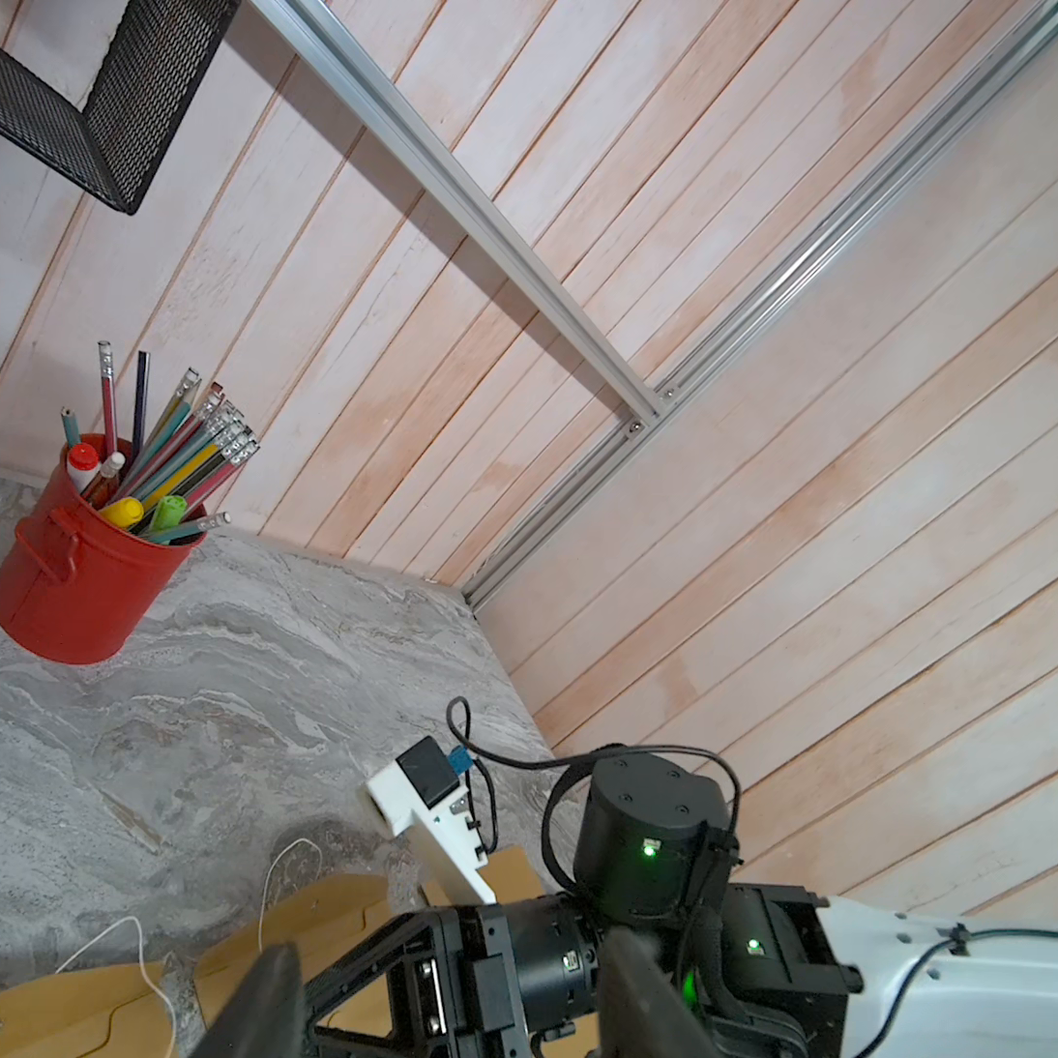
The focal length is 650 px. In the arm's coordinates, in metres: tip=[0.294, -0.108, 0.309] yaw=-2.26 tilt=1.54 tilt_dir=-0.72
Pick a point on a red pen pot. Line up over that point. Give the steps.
Red pen pot: pixel (74, 586)
Going straight down, the gripper lands: below the image
Error right in the image ≈ -0.113 m
Error up in the image ≈ 0.293 m
Image right, in the arm's axes = (cos(yaw), sin(yaw)) = (cos(-2.26), sin(-2.26)) = (-0.636, -0.772)
Image up, in the arm's axes = (-sin(yaw), cos(yaw)) = (0.772, -0.636)
Move = error right × image right + error up × image up = -0.113 × (-0.636, -0.772) + 0.293 × (0.772, -0.636) = (0.298, -0.099) m
Goal = tip + move = (0.294, -0.108) + (0.298, -0.099) = (0.592, -0.207) m
Distance to move = √(0.298² + (-0.099)²) = 0.314 m
Already lined up (within 0.02 m)? 0.314 ≥ 0.02, so no
